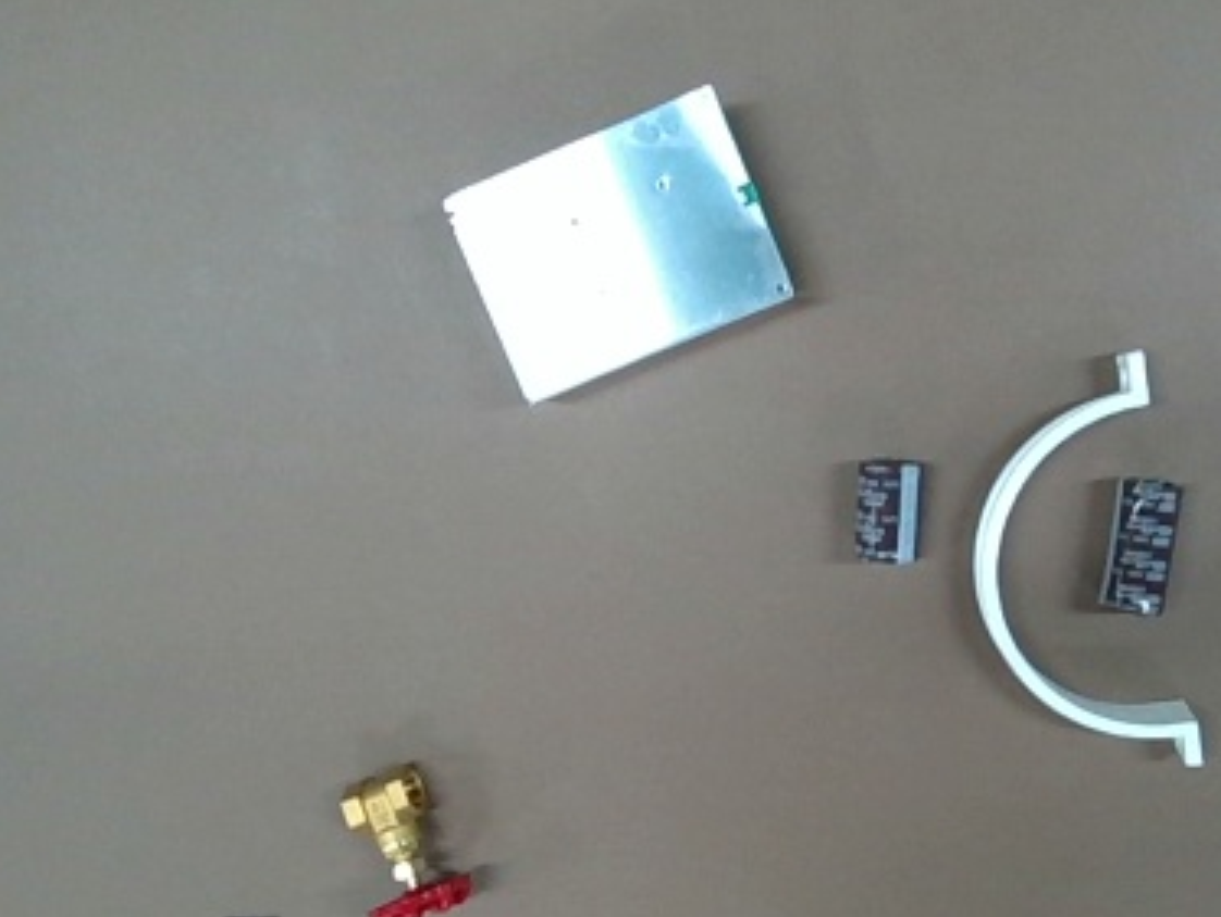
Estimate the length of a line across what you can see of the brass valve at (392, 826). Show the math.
Actual size ≈ 7.2 cm
Endpoints: (372, 776), (427, 913)
Size in pixels = √((427 - 372)² + (913 - 776)²) = 148 px
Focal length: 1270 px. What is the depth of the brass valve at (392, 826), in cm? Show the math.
Distance = focal length · actual size / size in pixels = 1270 · 7.2 / 148 = 61.8 cm
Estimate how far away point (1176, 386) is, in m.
0.601
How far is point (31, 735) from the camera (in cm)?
64.6
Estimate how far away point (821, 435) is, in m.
0.610
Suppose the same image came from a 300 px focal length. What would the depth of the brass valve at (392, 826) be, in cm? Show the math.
Distance = focal length · actual size / size in pixels = 300 · 7.2 / 148 = 14.6 cm
